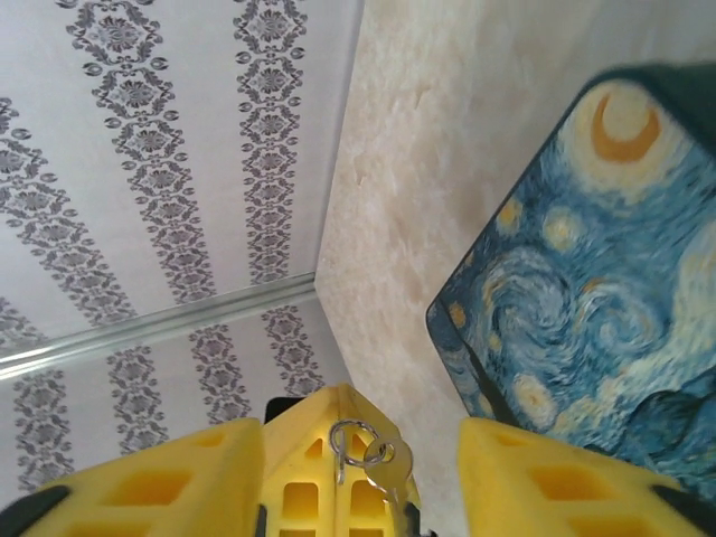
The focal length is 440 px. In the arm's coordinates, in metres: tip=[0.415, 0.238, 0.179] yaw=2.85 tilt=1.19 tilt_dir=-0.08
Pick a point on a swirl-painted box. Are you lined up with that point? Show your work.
Swirl-painted box: pixel (573, 321)
Spot straight below the gripper: (660, 323)
Error right in the picture ≈ -0.024 m
Error up in the picture ≈ -0.020 m
Picture right, in the arm's axes = (cos(yaw), sin(yaw)) = (cos(2.85), sin(2.85)) = (-0.958, 0.287)
Picture up, in the arm's axes = (-sin(yaw), cos(yaw)) = (-0.287, -0.958)
Move = error right × picture right + error up × picture up = -0.024 × (-0.958, 0.287) + (-0.020) × (-0.287, -0.958) = (0.029, 0.012) m
Target = tip + move = (0.415, 0.238) + (0.029, 0.012) = (0.444, 0.250) m
Distance to move = √(0.029² + 0.012²) = 0.031 m
Lined up (within 0.02 m)? 0.031 ≥ 0.02, so no
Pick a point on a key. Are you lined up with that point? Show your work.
Key: pixel (388, 474)
Spot straight below the gripper: (660, 323)
Error right in the picture ≈ -0.008 m
Error up in the picture ≈ -0.038 m
Picture right, in the arm's axes = (cos(yaw), sin(yaw)) = (cos(2.85), sin(2.85)) = (-0.958, 0.287)
Picture up, in the arm's axes = (-sin(yaw), cos(yaw)) = (-0.287, -0.958)
Move = error right × picture right + error up × picture up = -0.008 × (-0.958, 0.287) + (-0.038) × (-0.287, -0.958) = (0.019, 0.034) m
Target = tip + move = (0.415, 0.238) + (0.019, 0.034) = (0.434, 0.272) m
Distance to move = √(0.019² + 0.034²) = 0.039 m
Lined up (within 0.02 m)? 0.039 ≥ 0.02, so no
